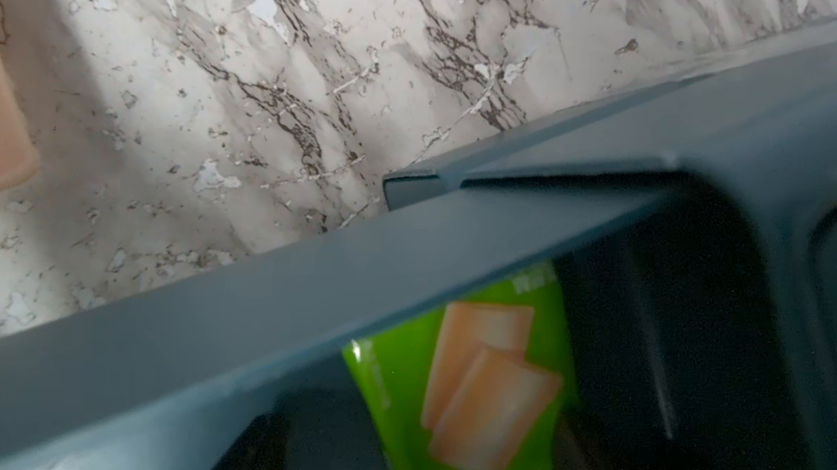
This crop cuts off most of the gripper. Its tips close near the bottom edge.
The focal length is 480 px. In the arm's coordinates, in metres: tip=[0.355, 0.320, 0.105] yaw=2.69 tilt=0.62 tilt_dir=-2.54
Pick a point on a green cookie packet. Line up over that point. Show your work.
Green cookie packet: pixel (490, 417)
Where the gripper would land: (410, 448)
Gap right in the image ≈ 0.015 m
Gap up in the image ≈ 0.005 m
Image right, in the arm's axes = (cos(yaw), sin(yaw)) = (cos(2.69), sin(2.69)) = (-0.900, 0.436)
Image up, in the arm's axes = (-sin(yaw), cos(yaw)) = (-0.436, -0.900)
Move = gap right × image right + gap up × image up = 0.015 × (-0.900, 0.436) + 0.005 × (-0.436, -0.900) = (-0.016, 0.002) m
New position = tip + move = (0.355, 0.320) + (-0.016, 0.002) = (0.339, 0.322) m
Length of the move = √((-0.016)² + 0.002²) = 0.016 m
Lined up before the move (within 0.02 m)? 0.016 < 0.02, so yes
